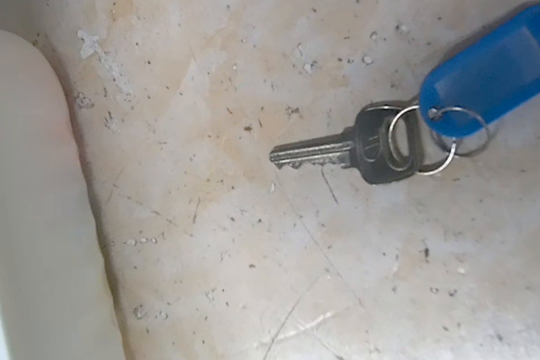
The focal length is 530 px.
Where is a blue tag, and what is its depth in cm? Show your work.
Location: (525, 54)
Opposite edges: (480, 37), (522, 102)
Span in the image = sqrt((522 - 480)^2 + (102 - 37)^2) = 77 px
True span: about 2.1 cm
Depth = focal length * true span / span in the image = 530 * 2.1 / 77 = 14.5 cm
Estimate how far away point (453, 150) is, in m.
0.163
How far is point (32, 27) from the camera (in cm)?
24.0
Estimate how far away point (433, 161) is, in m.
0.169
